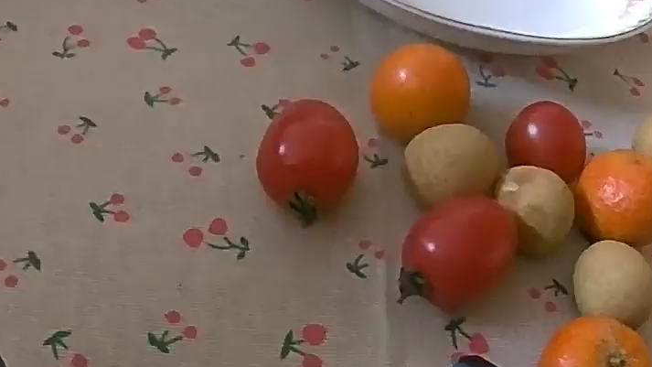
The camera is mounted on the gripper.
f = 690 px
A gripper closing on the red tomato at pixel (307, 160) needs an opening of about 3 centimeters.
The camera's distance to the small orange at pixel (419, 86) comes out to 21 centimeters.
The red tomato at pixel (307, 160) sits 19 centimeters from the camera.
